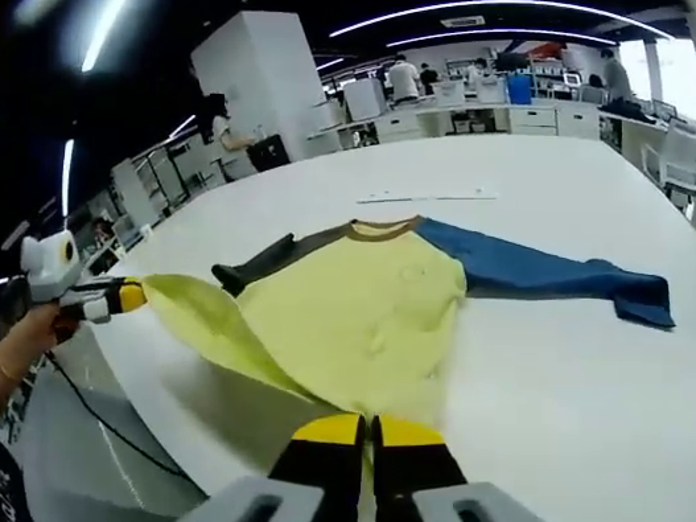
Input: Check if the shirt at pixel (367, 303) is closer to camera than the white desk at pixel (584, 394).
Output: No
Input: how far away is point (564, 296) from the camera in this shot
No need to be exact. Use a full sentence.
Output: From the viewpoint of this photo, point (564, 296) is 23 centimeters away.
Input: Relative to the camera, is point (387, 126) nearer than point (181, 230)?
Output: No
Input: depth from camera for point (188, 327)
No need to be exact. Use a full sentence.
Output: The camera is separated from point (188, 327) by 22 centimeters.
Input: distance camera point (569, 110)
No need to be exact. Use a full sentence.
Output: Point (569, 110) is at a depth of 140 centimeters.
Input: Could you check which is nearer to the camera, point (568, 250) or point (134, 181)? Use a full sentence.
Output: When point (568, 250) and point (134, 181) are compared by distance to the camera, the closer is point (568, 250).
